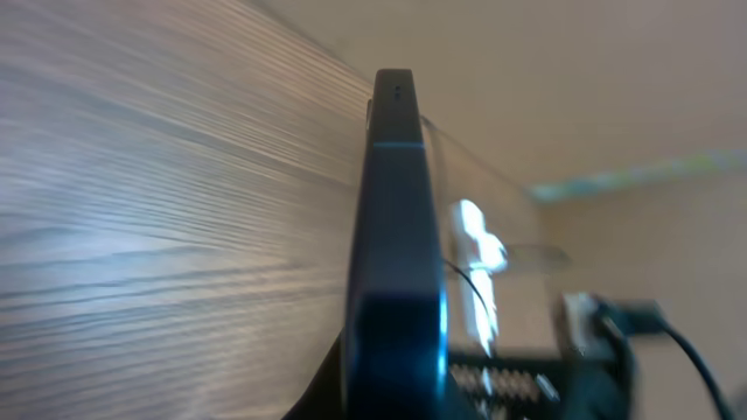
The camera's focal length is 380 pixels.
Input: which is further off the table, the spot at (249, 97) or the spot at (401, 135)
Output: the spot at (401, 135)
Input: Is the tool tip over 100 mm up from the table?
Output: yes
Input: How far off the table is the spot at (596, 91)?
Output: about 230 mm
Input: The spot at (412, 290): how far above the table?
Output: about 253 mm
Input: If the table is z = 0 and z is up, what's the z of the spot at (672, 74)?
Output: about 318 mm
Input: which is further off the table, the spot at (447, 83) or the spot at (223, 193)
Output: the spot at (447, 83)
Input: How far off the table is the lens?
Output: about 285 mm
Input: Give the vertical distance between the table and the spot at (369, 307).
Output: about 248 mm
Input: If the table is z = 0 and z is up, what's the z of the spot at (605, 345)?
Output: about 236 mm
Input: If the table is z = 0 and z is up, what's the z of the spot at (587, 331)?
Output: about 228 mm
